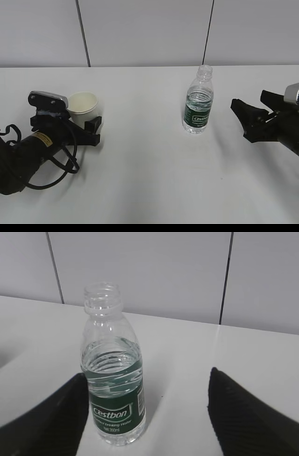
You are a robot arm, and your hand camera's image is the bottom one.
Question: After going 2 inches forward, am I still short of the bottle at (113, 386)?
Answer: yep

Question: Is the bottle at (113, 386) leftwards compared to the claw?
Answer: yep

